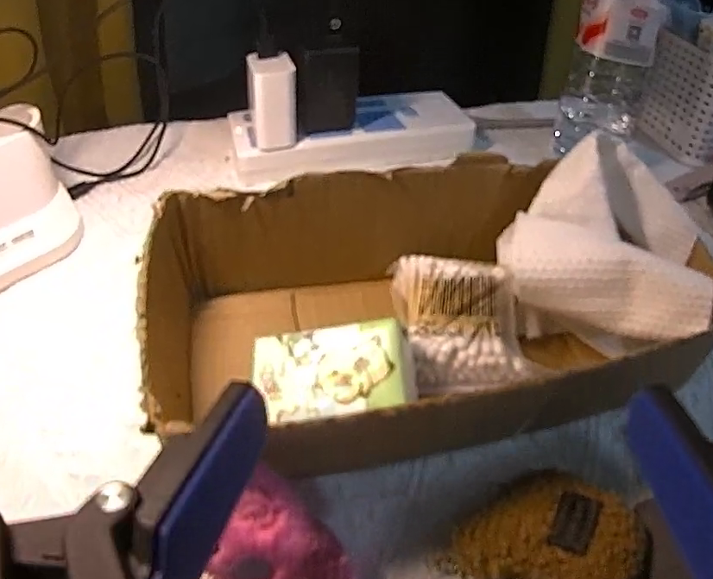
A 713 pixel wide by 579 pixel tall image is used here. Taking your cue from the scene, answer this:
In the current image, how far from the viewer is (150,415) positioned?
158 mm

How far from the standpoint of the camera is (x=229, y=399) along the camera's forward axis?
0.109 meters

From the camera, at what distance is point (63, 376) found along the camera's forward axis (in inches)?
9.41

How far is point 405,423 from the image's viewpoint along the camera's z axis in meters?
0.175

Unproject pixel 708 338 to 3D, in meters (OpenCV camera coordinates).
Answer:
(0.156, 0.025, 0.198)

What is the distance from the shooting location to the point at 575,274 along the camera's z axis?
0.229 metres

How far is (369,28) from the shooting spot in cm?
84.3

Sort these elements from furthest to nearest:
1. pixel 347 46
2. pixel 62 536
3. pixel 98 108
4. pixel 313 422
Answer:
1. pixel 98 108
2. pixel 347 46
3. pixel 313 422
4. pixel 62 536

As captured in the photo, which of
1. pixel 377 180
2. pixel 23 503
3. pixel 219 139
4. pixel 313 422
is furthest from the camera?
pixel 219 139

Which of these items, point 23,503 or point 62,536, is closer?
point 62,536

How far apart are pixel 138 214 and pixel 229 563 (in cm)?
25.2

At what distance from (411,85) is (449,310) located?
84.8 cm

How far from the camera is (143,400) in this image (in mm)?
162

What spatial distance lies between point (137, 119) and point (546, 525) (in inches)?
22.19

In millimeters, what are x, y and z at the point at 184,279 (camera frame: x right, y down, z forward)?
(-89, -4, 262)

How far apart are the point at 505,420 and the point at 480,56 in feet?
3.237

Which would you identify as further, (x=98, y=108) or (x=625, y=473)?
(x=98, y=108)

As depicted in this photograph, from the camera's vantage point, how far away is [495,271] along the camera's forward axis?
253 millimetres

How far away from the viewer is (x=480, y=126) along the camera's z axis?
447 millimetres

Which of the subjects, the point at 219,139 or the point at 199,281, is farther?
the point at 219,139

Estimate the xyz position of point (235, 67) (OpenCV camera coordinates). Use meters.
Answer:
(-0.201, -0.341, 0.767)

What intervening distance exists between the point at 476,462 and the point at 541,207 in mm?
130

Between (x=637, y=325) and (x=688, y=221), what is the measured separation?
67 mm
